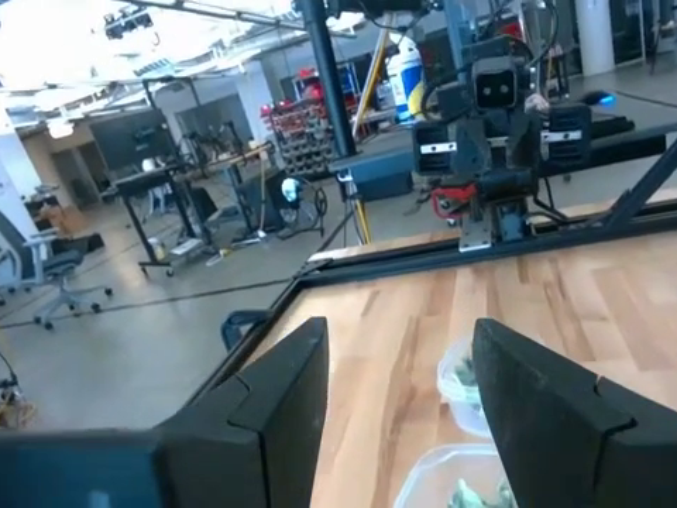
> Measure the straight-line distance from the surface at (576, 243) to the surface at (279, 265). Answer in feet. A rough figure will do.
10
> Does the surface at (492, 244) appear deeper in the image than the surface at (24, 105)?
no
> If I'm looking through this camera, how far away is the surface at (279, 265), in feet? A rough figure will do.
12
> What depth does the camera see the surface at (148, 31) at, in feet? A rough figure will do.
15
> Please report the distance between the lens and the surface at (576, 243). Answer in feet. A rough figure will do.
2
